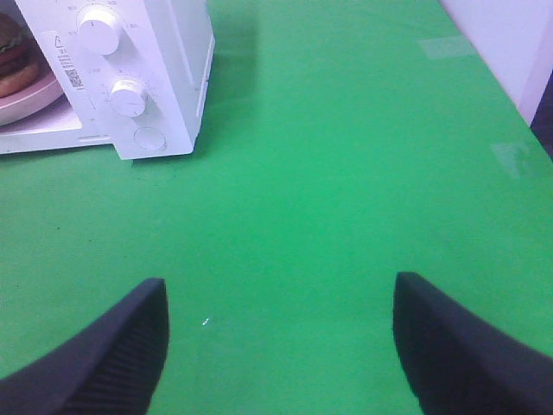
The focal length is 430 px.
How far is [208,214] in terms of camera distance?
48.5cm

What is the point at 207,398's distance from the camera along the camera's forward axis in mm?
353

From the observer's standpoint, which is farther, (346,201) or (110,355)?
(346,201)

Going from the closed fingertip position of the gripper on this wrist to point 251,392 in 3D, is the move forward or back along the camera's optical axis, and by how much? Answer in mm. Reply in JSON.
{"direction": "forward", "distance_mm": 233}

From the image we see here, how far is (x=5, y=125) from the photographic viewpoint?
57.2 cm

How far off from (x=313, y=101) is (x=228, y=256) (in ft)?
0.89

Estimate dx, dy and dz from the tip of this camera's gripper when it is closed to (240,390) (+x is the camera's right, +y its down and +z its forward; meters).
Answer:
(-0.030, 0.131, 0.234)

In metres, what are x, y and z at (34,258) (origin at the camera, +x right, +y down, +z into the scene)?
(-0.260, 0.072, 0.469)

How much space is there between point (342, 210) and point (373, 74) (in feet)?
0.86

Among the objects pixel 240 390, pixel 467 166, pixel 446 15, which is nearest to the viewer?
pixel 240 390

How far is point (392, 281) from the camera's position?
1.340 ft

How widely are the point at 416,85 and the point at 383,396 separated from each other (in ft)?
1.39

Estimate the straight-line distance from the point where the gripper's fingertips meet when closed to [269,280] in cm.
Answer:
30.6

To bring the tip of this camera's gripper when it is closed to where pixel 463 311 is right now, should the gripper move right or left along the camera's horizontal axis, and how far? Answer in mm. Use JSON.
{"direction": "right", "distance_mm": 40}

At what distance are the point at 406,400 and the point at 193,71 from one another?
16.98 inches

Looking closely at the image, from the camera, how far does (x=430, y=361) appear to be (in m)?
0.10

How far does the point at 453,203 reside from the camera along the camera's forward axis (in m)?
0.46

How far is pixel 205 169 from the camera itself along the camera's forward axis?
535 mm

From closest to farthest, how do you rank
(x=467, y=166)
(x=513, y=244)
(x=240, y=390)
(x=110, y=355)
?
(x=110, y=355)
(x=240, y=390)
(x=513, y=244)
(x=467, y=166)

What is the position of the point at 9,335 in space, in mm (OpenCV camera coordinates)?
(-250, 135, 410)

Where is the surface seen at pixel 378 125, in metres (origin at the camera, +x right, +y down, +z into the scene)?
(0.132, -0.084, 0.559)

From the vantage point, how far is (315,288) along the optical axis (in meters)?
0.41

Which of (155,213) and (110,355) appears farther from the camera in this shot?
(155,213)

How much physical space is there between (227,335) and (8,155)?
0.42m

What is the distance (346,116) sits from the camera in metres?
0.58

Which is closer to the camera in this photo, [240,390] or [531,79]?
[240,390]

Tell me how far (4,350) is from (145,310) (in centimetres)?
39.2
